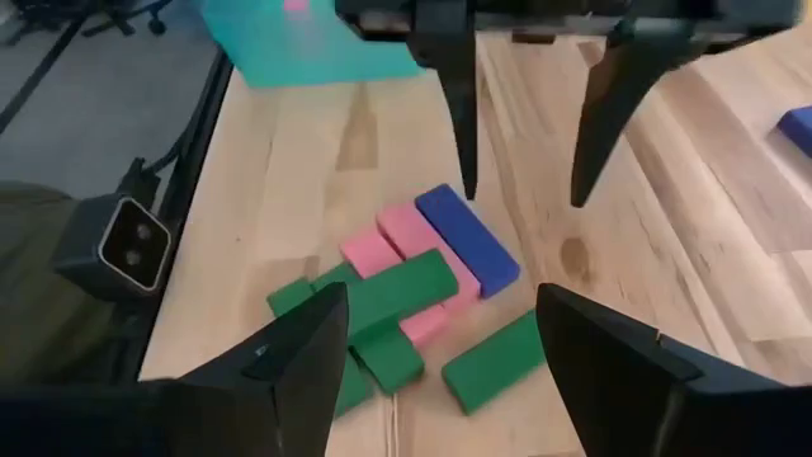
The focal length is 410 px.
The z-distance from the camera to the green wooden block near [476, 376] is 19.6 cm.
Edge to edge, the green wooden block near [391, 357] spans 2.4 cm.
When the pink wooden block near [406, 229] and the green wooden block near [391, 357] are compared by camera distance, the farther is the pink wooden block.
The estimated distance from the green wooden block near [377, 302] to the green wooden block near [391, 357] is 2.7 cm.
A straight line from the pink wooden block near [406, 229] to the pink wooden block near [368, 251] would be 2.6 cm long.
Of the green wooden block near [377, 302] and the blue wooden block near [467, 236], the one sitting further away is the blue wooden block.
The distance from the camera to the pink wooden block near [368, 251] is 23.7 cm.
